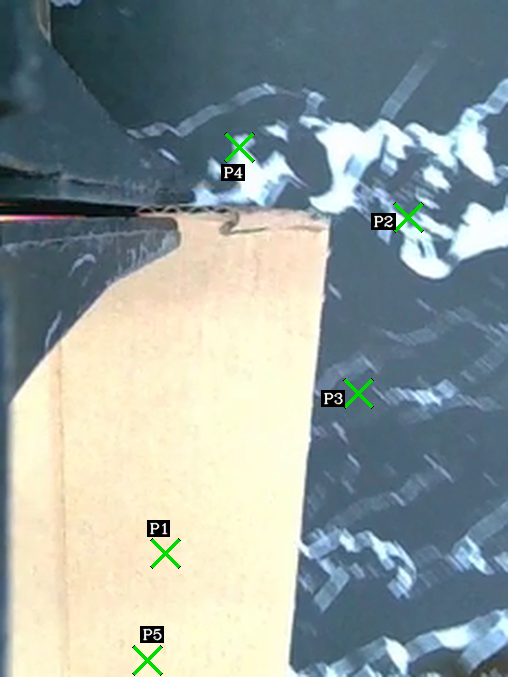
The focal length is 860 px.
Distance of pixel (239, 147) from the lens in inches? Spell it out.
Ten inches

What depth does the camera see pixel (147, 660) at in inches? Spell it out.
Nine inches

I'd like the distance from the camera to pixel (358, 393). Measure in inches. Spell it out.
Twelve inches

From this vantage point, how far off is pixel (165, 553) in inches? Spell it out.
Nine inches

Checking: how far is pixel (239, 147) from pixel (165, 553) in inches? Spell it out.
Four inches

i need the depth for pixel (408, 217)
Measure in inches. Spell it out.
Eleven inches

